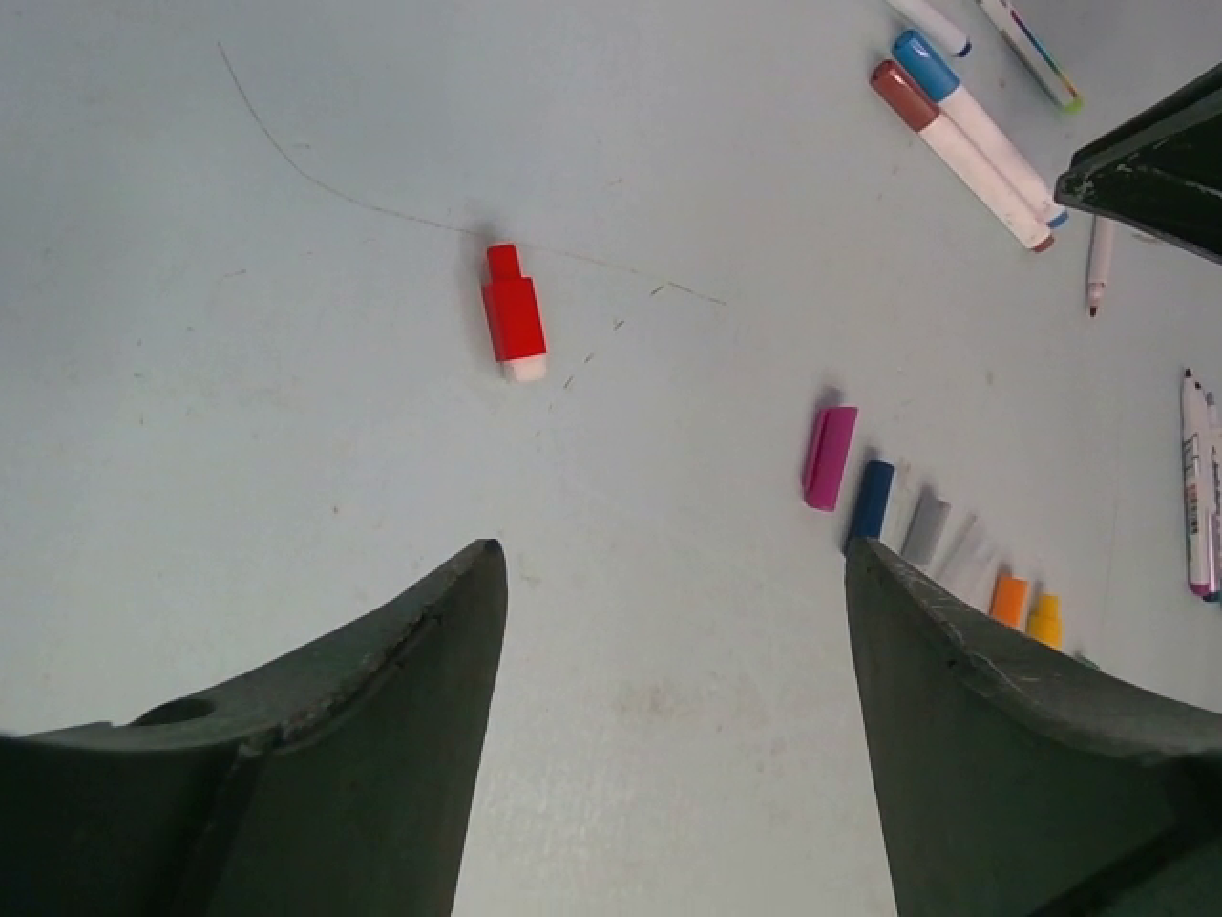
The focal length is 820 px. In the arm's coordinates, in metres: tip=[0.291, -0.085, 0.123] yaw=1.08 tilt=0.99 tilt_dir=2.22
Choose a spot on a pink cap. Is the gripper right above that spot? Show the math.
Pink cap: at (837, 419)
Going straight down, the gripper lands at: (471, 512)
Offset right in the image ≈ 0.140 m
Offset up in the image ≈ 0.029 m
Image right, in the arm's axes = (cos(yaw), sin(yaw)) = (cos(1.08), sin(1.08)) = (0.471, 0.882)
Image up, in the arm's axes = (-sin(yaw), cos(yaw)) = (-0.882, 0.471)
Move = offset right × image right + offset up × image up = 0.140 × (0.471, 0.882) + 0.029 × (-0.882, 0.471) = (0.040, 0.137) m
Target = tip + move = (0.291, -0.085) + (0.040, 0.137) = (0.331, 0.052) m
Distance to move = √(0.040² + 0.137²) = 0.143 m
Lined up (within 0.02 m)? 0.143 ≥ 0.02, so no
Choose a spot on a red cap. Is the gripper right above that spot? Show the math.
Red cap: at (506, 295)
Going straight down, the gripper lands at: (471, 512)
Offset right in the image ≈ 0.007 m
Offset up in the image ≈ 0.065 m
Image right, in the arm's axes = (cos(yaw), sin(yaw)) = (cos(1.08), sin(1.08)) = (0.471, 0.882)
Image up, in the arm's axes = (-sin(yaw), cos(yaw)) = (-0.882, 0.471)
Move = offset right × image right + offset up × image up = 0.007 × (0.471, 0.882) + 0.065 × (-0.882, 0.471) = (-0.054, 0.037) m
Target = tip + move = (0.291, -0.085) + (-0.054, 0.037) = (0.237, -0.048) m
Distance to move = √((-0.054)² + 0.037²) = 0.065 m
Lined up (within 0.02 m)? 0.065 ≥ 0.02, so no
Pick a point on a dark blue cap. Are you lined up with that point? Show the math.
Dark blue cap: at (917, 56)
Going straight down, the gripper lands at: (471, 512)
Offset right in the image ≈ 0.183 m
Offset up in the image ≈ 0.178 m
Image right, in the arm's axes = (cos(yaw), sin(yaw)) = (cos(1.08), sin(1.08)) = (0.471, 0.882)
Image up, in the arm's axes = (-sin(yaw), cos(yaw)) = (-0.882, 0.471)
Move = offset right × image right + offset up × image up = 0.183 × (0.471, 0.882) + 0.178 × (-0.882, 0.471) = (-0.071, 0.245) m
Target = tip + move = (0.291, -0.085) + (-0.071, 0.245) = (0.220, 0.160) m
Distance to move = √((-0.071)² + 0.245²) = 0.255 m
Lined up (within 0.02 m)? 0.255 ≥ 0.02, so no
